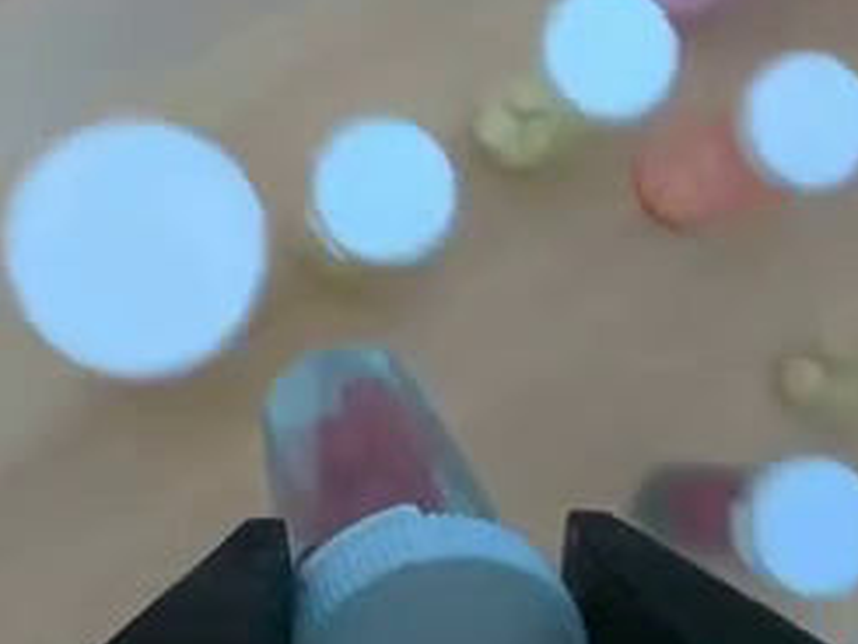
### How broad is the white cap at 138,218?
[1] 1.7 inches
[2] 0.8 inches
1

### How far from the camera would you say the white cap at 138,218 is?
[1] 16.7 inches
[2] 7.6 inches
2

